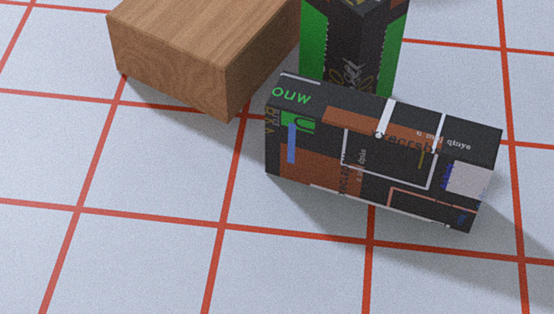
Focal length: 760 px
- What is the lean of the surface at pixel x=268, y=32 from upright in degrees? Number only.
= 0
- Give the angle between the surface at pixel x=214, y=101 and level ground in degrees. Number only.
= 90
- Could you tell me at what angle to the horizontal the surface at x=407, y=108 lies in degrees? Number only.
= 0
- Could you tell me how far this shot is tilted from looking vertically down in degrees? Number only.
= 38
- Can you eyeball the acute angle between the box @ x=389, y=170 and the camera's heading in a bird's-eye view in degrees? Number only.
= 71
